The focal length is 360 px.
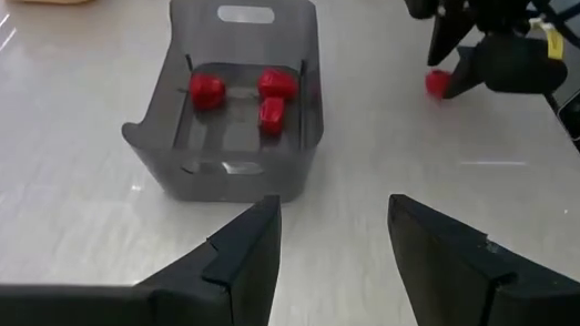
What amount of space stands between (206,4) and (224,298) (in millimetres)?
354

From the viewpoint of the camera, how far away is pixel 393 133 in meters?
0.358

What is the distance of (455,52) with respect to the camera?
0.414 metres

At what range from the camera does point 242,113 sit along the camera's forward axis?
362 millimetres

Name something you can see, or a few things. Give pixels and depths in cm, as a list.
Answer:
- grey basket (235, 28): 37.3 cm

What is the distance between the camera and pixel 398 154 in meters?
0.343

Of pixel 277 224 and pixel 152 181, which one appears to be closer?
pixel 277 224

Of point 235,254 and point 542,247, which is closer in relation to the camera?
point 235,254

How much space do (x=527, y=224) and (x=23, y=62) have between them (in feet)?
1.737

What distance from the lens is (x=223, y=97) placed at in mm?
361

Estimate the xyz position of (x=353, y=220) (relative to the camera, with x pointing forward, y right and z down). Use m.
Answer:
(0.301, 0.053, 0.048)

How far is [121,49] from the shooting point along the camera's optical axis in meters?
0.415

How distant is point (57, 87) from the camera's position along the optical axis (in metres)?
0.376

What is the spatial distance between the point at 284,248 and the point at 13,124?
0.283 metres

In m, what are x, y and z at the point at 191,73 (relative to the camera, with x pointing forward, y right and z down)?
(0.388, -0.106, -0.096)

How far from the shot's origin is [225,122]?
355 millimetres

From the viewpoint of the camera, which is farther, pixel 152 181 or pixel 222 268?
pixel 152 181

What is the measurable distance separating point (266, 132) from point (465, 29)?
227 millimetres
